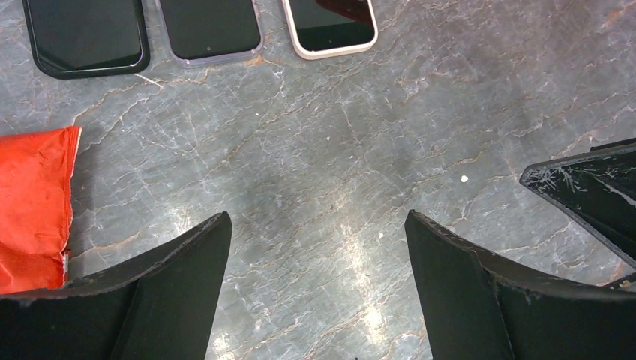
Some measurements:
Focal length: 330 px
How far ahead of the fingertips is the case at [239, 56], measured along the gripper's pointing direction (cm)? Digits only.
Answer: 16.3
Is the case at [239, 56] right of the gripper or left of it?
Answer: left
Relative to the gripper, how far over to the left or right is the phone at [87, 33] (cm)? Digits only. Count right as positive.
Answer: -17.3
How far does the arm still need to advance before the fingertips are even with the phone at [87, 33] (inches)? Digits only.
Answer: 6.1
